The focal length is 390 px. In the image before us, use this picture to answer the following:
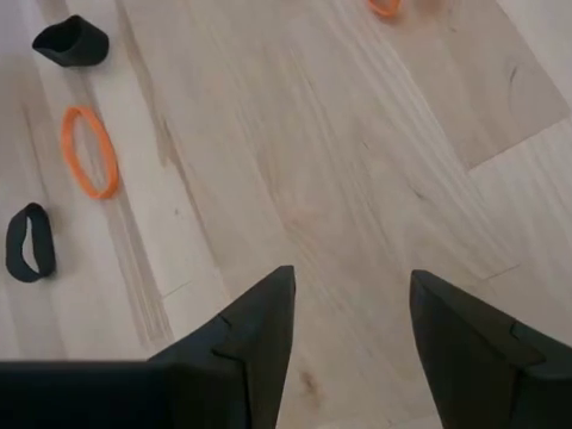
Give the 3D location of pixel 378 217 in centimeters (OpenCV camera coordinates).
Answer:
(4.5, 0.1, 18.3)

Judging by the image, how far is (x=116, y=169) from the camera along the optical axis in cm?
26.6

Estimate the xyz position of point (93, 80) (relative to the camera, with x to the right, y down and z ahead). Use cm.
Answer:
(-13.6, -9.5, 28.7)

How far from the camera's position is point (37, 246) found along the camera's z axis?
0.925 ft

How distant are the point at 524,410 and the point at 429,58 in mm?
164

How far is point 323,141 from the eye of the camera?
0.200 metres

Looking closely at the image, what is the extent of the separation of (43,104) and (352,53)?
0.246 m

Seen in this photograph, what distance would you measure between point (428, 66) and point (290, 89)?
2.89 inches

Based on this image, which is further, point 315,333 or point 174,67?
point 174,67

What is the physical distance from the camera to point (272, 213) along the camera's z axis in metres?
0.210

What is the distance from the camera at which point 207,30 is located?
242 mm

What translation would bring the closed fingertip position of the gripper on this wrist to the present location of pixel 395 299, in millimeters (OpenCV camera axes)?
(30, 21, 69)

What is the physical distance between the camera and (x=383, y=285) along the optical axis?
179mm

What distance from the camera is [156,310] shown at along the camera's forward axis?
9.51 inches

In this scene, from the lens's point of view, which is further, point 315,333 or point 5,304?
point 5,304

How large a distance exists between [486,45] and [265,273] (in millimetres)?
154

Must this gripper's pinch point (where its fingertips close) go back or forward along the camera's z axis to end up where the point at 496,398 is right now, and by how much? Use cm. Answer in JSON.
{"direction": "back", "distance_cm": 4.6}

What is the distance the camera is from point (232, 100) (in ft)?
0.752

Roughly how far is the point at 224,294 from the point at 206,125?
100 millimetres

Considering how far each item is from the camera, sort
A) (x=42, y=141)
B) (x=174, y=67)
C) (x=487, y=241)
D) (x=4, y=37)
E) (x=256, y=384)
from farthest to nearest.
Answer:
1. (x=4, y=37)
2. (x=42, y=141)
3. (x=174, y=67)
4. (x=487, y=241)
5. (x=256, y=384)

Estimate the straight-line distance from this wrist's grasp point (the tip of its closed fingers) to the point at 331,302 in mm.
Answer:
87

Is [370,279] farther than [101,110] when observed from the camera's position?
No

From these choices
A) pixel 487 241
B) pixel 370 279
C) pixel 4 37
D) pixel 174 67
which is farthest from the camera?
pixel 4 37

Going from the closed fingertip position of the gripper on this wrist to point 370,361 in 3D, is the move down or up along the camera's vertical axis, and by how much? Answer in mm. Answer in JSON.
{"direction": "down", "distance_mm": 50}

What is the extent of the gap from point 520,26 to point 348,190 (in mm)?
105

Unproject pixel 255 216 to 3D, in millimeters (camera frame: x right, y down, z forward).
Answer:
(-16, 1, 215)

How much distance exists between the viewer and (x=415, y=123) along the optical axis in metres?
0.179
